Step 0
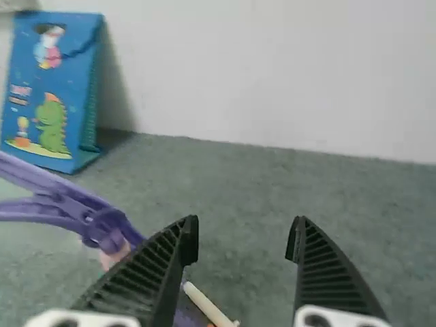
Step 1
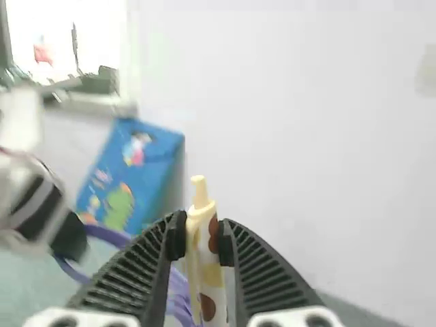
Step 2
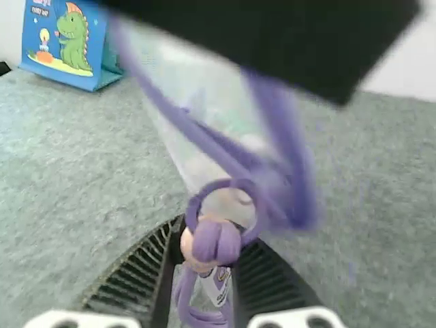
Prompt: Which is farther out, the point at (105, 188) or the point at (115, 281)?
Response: The point at (105, 188).

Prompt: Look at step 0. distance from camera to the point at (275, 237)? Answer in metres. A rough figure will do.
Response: 0.36 m.

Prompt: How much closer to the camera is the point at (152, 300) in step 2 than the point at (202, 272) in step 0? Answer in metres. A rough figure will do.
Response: 0.26 m.

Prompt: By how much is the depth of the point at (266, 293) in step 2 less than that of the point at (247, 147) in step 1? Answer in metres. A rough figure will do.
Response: 0.48 m.

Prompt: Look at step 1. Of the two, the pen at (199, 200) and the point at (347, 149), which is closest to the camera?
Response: The pen at (199, 200).

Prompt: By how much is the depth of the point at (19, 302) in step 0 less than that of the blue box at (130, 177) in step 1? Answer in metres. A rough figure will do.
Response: 0.31 m.

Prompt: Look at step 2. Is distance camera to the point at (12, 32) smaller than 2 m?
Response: Yes.

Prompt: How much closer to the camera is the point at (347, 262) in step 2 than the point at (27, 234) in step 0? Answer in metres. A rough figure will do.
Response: 0.16 m.

